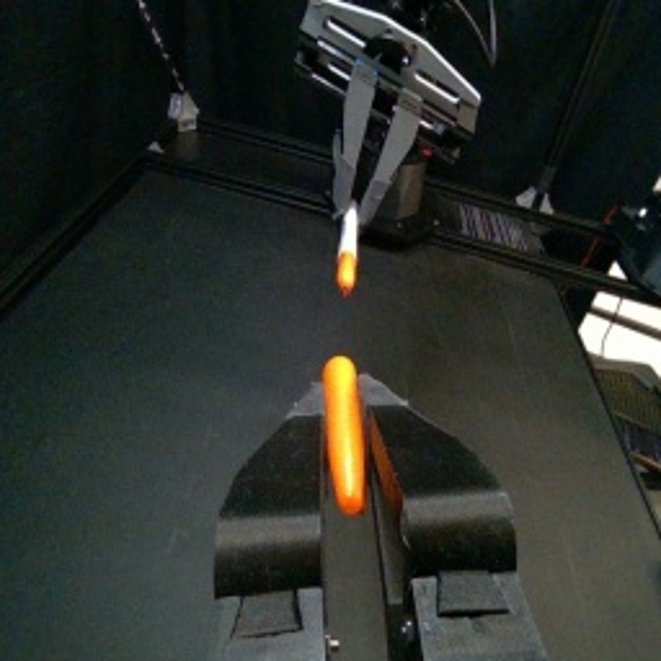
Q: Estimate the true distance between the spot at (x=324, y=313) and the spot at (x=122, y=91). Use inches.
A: 17.4in.
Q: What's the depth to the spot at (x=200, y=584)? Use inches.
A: 12.7in.
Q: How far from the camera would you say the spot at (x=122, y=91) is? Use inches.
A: 25.7in.
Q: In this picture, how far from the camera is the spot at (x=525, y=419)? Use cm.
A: 49.2cm.
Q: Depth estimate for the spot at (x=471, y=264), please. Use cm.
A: 69.3cm.
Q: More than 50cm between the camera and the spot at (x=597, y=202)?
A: Yes.
